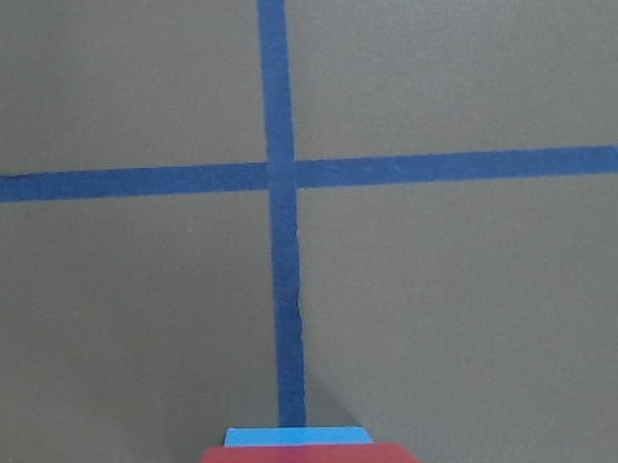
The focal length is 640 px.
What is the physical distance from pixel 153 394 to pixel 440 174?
0.13 meters

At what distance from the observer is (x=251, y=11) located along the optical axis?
0.23 metres

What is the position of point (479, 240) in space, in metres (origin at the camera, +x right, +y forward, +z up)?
(0.061, 0.236, -0.003)

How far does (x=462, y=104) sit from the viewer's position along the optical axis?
0.782 feet

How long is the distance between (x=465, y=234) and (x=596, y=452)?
9.1cm

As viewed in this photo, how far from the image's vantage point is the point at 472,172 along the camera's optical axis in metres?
0.24

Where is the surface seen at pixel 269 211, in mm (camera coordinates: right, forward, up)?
(-14, 231, 7)

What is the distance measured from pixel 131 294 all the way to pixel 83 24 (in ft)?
0.33

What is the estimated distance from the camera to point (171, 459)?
223 millimetres

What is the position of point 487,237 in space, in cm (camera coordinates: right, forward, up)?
(6.4, 23.6, -0.2)

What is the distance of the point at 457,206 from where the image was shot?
236 mm

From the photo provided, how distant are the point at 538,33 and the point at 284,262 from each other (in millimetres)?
125

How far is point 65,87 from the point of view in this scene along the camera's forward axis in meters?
0.23

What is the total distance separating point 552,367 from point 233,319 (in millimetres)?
116

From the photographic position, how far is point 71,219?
225 mm

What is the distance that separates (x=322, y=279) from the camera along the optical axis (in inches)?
9.08

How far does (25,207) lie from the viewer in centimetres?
22.4

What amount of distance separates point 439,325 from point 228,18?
0.14 metres
